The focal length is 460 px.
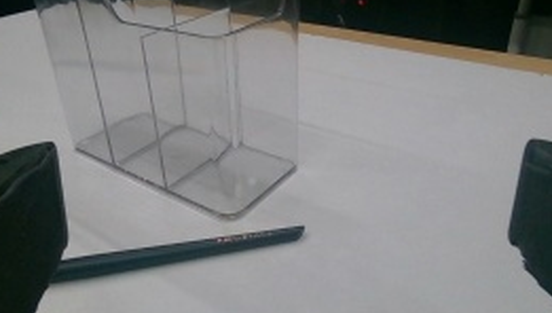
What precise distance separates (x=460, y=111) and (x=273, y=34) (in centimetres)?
16.8

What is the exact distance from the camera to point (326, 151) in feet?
0.868

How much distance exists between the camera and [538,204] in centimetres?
7.8

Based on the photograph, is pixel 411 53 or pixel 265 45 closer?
pixel 265 45

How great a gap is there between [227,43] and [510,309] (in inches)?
5.47

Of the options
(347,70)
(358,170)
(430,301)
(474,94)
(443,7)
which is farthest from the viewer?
(443,7)

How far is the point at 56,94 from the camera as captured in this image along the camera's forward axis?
0.348 metres

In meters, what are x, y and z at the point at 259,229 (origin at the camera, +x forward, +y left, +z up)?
(0.208, 0.008, -0.032)

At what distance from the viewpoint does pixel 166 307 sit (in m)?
0.172

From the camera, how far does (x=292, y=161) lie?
0.242 m

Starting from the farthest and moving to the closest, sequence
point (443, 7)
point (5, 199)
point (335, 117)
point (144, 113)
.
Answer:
1. point (443, 7)
2. point (335, 117)
3. point (144, 113)
4. point (5, 199)

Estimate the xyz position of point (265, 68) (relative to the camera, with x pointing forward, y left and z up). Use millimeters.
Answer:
(194, 5, 37)

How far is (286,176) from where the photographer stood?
24.1cm

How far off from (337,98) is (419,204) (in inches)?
4.93

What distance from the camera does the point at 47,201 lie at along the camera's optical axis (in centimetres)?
7.9

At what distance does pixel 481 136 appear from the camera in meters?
0.276

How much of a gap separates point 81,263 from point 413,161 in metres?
0.173

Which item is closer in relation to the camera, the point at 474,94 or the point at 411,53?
the point at 474,94

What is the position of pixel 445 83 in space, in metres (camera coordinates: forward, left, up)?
(0.345, -0.124, 0.054)

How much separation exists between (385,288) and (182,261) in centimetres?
8.1

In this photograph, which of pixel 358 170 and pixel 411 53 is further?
pixel 411 53

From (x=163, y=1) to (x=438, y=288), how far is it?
194mm

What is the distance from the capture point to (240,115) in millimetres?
189
